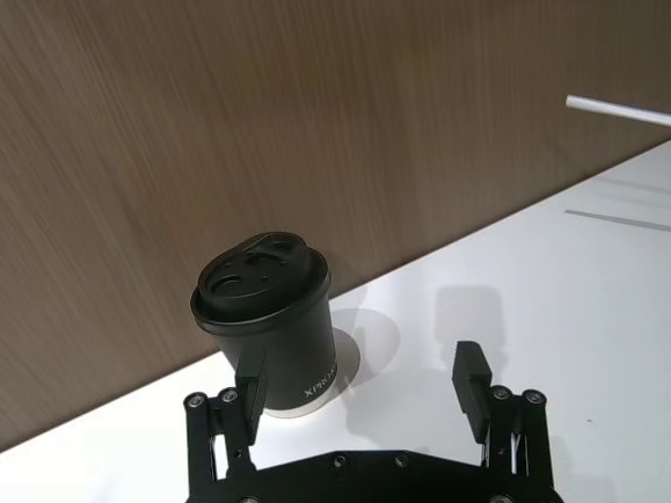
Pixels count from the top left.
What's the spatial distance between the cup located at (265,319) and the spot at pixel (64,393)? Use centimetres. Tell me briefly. Roughly 21.1 centimeters.
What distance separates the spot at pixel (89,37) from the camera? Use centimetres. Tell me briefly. Roughly 28.5 centimeters from the viewpoint.
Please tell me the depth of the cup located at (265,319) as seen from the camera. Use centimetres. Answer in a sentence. It's about 25.9 centimeters away.
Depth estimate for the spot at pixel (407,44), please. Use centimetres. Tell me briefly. 37.4 centimeters.
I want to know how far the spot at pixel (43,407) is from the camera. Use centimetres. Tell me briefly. Somewhere near 35.3 centimeters.
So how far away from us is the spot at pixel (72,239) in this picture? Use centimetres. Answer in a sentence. That's 32.0 centimeters.
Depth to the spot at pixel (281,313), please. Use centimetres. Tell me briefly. Roughly 26.1 centimeters from the viewpoint.
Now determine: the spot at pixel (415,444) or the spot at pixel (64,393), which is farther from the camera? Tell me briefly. Farther: the spot at pixel (64,393)
